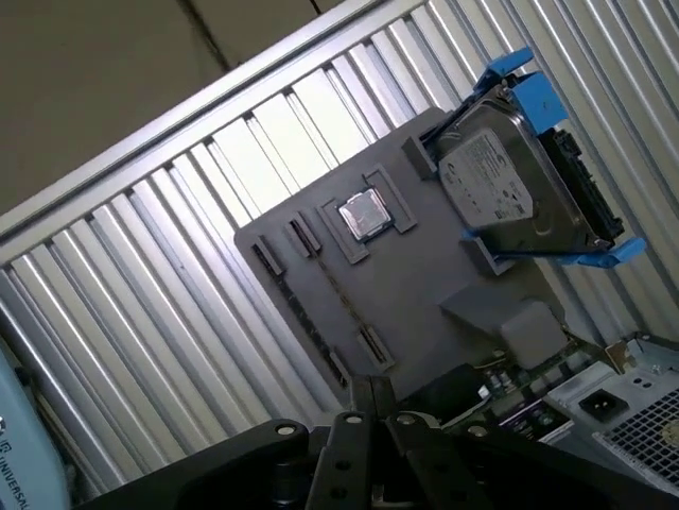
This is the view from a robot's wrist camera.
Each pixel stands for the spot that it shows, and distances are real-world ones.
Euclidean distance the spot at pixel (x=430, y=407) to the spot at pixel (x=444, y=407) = 1.2 centimetres
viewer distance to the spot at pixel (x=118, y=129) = 103.9 centimetres
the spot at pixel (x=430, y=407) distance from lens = 29.6 centimetres
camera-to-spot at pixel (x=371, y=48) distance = 35.4 centimetres
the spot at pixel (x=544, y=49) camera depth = 35.6 centimetres
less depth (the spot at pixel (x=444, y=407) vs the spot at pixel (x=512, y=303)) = the spot at pixel (x=512, y=303)
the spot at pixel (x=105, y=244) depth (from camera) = 35.4 centimetres
